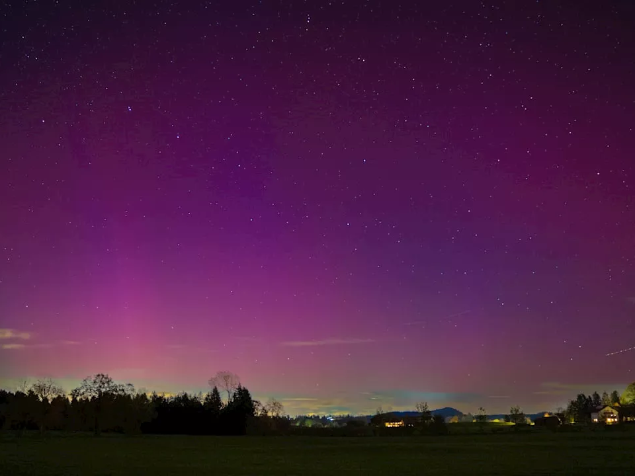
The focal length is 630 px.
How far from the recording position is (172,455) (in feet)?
153

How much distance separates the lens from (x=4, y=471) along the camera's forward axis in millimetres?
30118

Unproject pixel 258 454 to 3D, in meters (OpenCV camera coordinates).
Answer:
(-4.51, 16.44, 47.47)

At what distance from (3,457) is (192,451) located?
633 inches

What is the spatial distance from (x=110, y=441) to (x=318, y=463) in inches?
1958

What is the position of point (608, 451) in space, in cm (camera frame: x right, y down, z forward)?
(1956, 1438, 4258)

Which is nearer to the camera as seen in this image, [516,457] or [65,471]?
[65,471]

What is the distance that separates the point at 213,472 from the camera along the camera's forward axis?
99.4ft

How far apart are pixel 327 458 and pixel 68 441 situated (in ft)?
151

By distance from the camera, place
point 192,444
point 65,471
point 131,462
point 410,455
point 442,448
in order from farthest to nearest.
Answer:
point 192,444, point 442,448, point 410,455, point 131,462, point 65,471

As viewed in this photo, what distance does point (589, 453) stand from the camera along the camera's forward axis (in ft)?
134

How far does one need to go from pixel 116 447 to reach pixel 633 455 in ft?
143

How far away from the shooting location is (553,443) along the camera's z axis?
59357 mm

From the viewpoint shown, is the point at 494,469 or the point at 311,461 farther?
the point at 311,461

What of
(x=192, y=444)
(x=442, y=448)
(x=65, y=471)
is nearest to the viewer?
(x=65, y=471)

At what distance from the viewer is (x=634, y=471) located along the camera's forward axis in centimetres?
2820

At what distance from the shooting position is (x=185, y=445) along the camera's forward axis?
67.6 m

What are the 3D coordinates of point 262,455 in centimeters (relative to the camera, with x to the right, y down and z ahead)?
(-399, 1587, 4555)

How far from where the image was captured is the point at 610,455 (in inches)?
1517

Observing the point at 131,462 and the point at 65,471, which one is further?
the point at 131,462

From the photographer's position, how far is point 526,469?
30027 millimetres

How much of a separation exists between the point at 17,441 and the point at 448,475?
59434mm

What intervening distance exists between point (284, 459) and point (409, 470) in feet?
41.6
